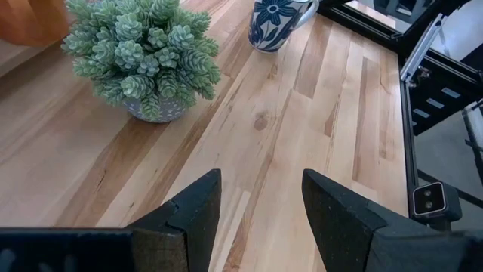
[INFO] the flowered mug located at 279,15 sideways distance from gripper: right: 1.8 in
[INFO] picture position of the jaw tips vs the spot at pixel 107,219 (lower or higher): higher
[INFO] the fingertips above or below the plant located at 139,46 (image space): below
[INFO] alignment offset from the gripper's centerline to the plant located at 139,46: left: 3.7 in, up: 2.3 in
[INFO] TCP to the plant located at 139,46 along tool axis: 4.5 in
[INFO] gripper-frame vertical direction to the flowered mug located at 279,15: up
